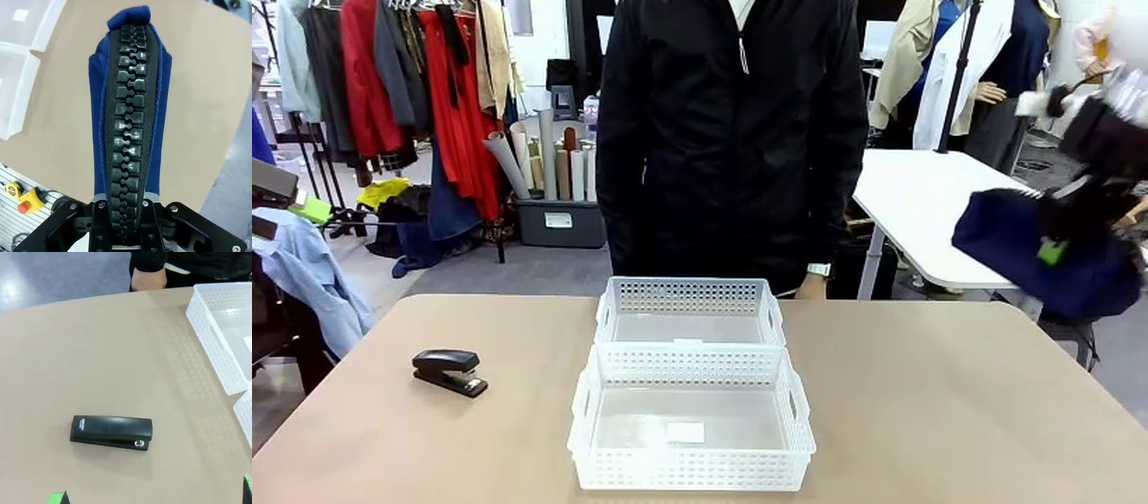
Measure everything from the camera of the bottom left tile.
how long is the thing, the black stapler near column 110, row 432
11.3 cm
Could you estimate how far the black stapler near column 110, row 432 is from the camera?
42.7 cm
